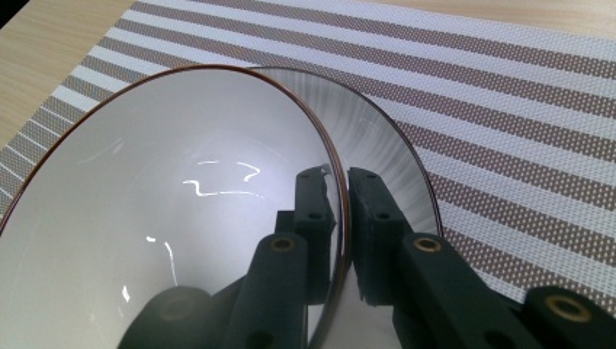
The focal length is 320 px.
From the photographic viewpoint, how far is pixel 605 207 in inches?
5.11

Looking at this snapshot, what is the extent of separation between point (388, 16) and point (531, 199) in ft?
0.456

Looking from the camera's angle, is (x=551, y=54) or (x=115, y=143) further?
(x=551, y=54)

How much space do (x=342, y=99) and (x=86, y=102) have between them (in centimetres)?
21.2

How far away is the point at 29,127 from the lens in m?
0.246

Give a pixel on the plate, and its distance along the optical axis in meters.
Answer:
(395, 159), 0.115 meters

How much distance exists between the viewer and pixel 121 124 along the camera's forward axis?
0.105 metres

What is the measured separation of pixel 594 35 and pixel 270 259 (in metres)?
0.207

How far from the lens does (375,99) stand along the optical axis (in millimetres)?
179

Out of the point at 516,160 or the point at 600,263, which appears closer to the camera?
the point at 600,263

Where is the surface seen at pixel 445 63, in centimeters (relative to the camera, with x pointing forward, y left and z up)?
(17.9, -7.9, 6.3)

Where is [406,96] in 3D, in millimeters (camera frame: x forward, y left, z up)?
(175, -55, 43)

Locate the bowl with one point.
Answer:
[167, 218]

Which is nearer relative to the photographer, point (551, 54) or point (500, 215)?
point (500, 215)

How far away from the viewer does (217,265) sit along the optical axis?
143 mm

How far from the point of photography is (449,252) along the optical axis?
0.214 ft

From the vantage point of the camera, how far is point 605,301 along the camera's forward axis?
11.7cm

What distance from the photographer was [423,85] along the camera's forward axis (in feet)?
0.577
